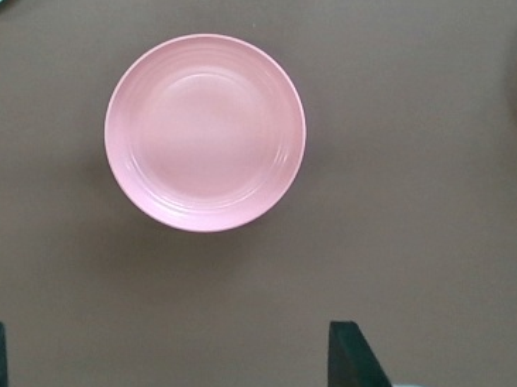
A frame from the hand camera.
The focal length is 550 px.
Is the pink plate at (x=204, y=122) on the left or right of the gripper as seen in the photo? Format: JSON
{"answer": "right"}
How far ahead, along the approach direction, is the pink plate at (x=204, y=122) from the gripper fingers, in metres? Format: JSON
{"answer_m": 0.401}
